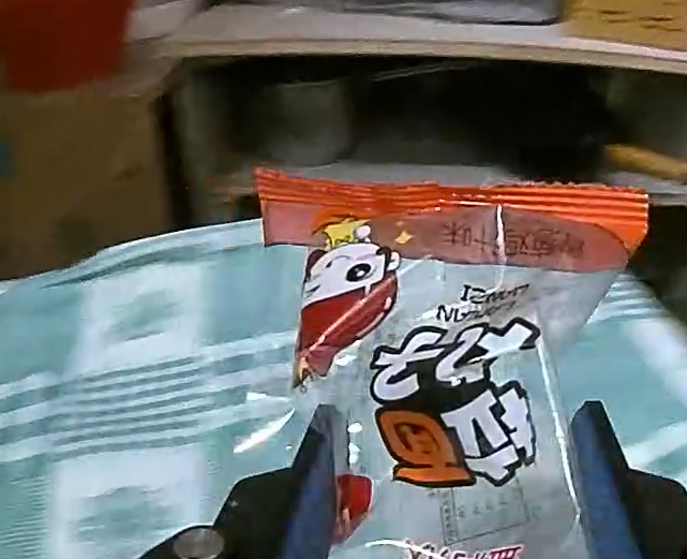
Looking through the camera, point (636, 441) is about 285 mm away.
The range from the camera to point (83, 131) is 660 mm.
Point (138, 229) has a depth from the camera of 690 mm.
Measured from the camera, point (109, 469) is 296 mm away.
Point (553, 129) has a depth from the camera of 806 mm.
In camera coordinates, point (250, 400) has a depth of 333 mm.
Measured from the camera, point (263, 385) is 342 mm away.
